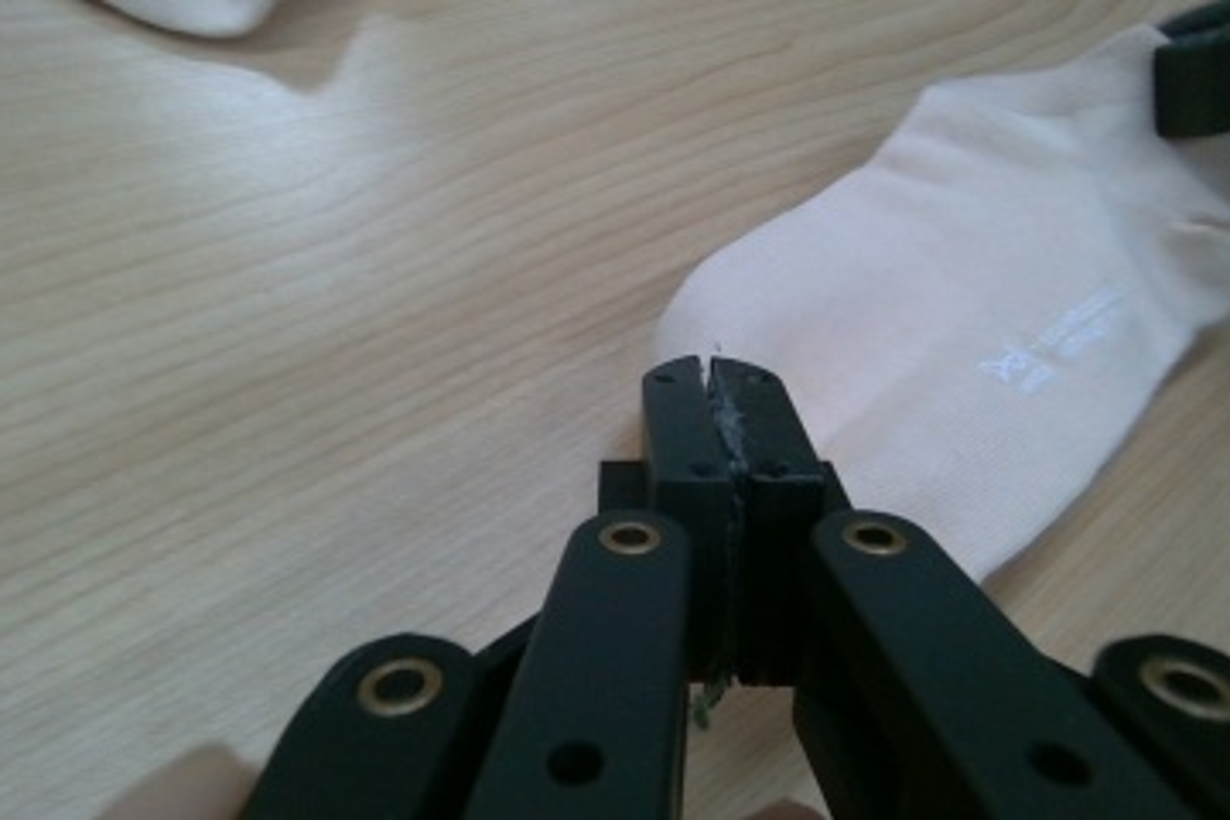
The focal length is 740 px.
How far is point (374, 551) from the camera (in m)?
0.13
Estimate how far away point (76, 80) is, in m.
0.18
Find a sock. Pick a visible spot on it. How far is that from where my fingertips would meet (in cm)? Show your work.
Where the fingertips would meet: at (695, 459), depth: about 11.4 cm
Sock: at (972, 302), depth: about 17.4 cm
Ahead = object depth - fingertip depth = 17.4 - 11.4 = 6.0 cm
Right of the fingertips: about 7.0 cm
Down from the fingertips: about -3.3 cm
Straight-line distance = sqrt(ahead^2 + right^2 + down^2) = sqrt(6.0^2 + 7.0^2 + (-3.3)^2) = 9.8 cm
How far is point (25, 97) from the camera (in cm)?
17.3
